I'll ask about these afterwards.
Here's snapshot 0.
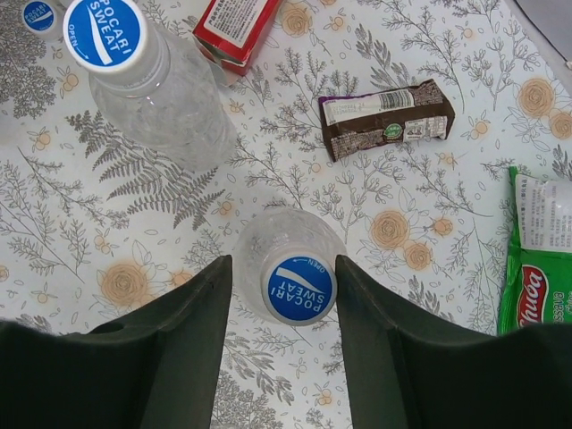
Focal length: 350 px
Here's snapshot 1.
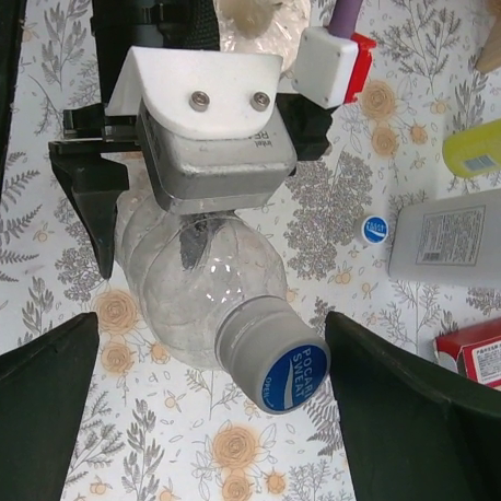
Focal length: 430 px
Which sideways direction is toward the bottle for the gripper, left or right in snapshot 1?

right

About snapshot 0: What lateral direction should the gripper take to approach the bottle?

left

